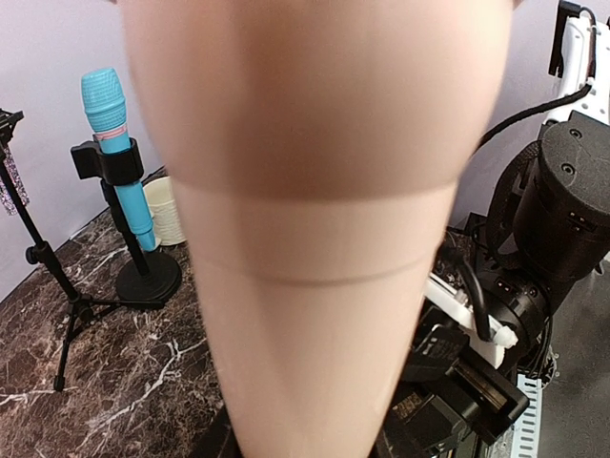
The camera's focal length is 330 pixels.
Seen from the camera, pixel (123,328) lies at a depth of 40.4 cm.
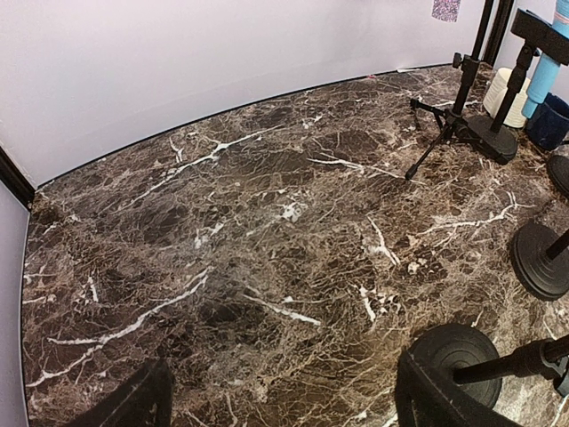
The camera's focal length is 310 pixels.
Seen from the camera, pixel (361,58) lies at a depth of 55.1 cm.
